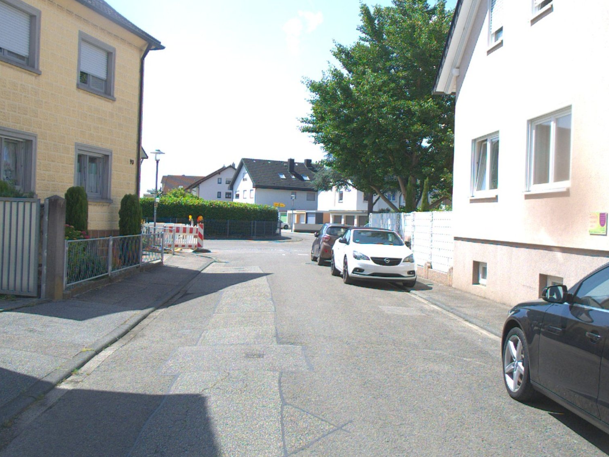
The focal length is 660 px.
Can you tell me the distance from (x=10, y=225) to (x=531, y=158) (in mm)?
9646

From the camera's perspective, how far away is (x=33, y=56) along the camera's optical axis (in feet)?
51.2

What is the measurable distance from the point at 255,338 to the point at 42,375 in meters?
2.91

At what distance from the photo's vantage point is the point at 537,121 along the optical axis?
12.6m

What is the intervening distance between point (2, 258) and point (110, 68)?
30.2ft

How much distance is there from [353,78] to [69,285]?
59.6 ft

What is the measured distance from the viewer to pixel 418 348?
27.0ft

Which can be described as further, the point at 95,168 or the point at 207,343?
the point at 95,168

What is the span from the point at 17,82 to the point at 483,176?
11.1 m

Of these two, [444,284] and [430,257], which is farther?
[430,257]

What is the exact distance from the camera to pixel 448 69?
678 inches

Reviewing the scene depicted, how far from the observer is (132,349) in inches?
311

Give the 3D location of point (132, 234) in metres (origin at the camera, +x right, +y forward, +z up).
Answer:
(-5.00, 18.93, -0.16)

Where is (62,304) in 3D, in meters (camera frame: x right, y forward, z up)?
(-3.98, 10.71, -1.19)

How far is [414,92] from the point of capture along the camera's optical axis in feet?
84.9

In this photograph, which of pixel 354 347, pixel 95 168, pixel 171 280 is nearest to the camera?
pixel 354 347

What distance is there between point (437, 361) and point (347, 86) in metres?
18.5

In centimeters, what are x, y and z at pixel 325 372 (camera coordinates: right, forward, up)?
(21, 664, -138)

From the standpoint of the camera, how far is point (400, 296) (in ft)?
48.3

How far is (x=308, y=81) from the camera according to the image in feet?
83.4

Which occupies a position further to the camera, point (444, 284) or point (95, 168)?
point (95, 168)

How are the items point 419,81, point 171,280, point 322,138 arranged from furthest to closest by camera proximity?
point 322,138 → point 419,81 → point 171,280

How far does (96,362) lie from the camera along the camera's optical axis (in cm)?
721
